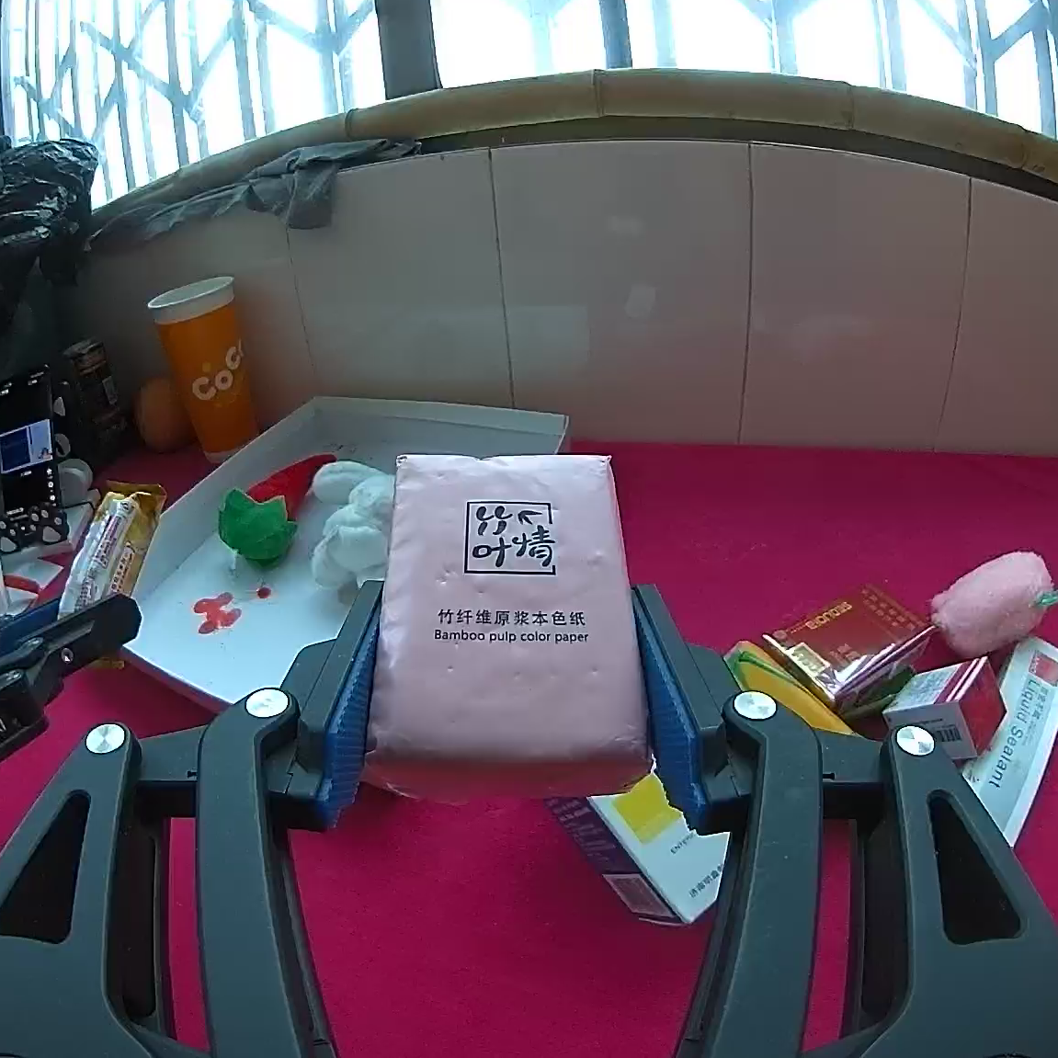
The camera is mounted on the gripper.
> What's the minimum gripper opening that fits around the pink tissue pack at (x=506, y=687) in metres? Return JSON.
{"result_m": 0.046}
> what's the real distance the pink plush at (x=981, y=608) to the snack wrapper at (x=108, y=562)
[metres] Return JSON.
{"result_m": 0.397}
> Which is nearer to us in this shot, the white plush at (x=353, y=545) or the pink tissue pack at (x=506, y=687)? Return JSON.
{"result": "pink tissue pack"}
